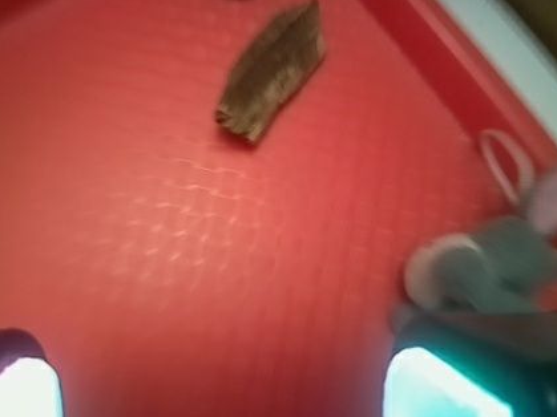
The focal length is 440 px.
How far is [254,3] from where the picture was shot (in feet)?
0.58

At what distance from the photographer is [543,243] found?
0.14 metres

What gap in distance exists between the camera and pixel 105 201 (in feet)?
0.49

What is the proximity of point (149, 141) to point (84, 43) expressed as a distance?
50mm

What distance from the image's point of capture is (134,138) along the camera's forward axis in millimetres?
156

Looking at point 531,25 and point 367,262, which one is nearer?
point 367,262

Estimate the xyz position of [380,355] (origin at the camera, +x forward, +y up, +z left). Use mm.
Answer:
(154, -50, -35)

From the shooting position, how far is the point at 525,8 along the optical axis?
0.20 m

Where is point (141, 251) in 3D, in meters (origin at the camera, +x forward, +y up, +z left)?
(0.147, -0.015, 0.047)

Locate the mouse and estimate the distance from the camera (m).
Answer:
(500, 254), 0.134 m

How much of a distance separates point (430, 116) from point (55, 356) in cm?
16.2

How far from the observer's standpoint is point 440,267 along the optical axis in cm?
13.5

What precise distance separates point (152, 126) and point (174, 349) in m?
0.08

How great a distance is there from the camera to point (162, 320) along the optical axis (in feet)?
0.47

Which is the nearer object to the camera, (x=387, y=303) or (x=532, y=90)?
(x=387, y=303)

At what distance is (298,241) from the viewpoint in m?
0.16

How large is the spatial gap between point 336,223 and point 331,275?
19 mm
